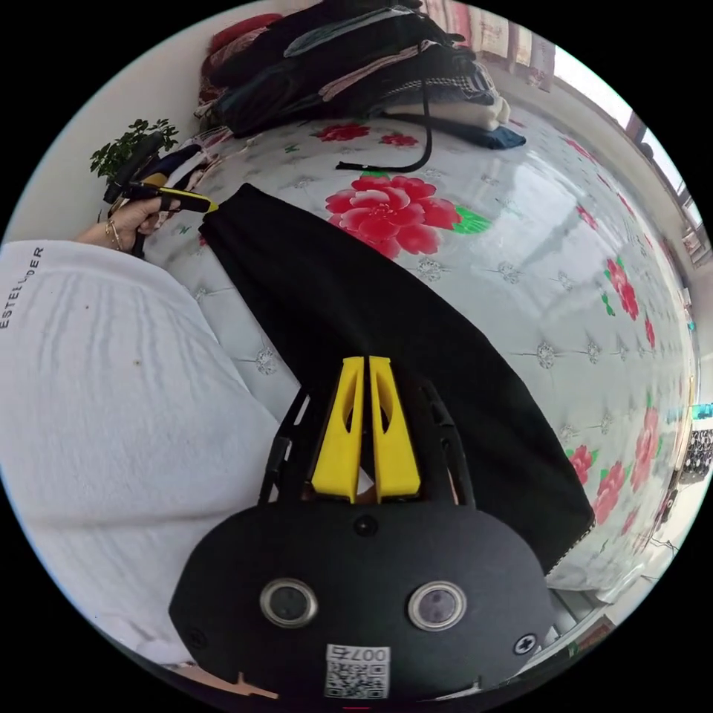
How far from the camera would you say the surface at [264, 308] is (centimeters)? About 27 centimeters.
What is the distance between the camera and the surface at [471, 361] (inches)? About 9 inches.
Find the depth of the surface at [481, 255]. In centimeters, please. About 25 centimeters.
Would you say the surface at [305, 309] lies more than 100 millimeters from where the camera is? Yep.
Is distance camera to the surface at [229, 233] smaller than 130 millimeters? Nope.
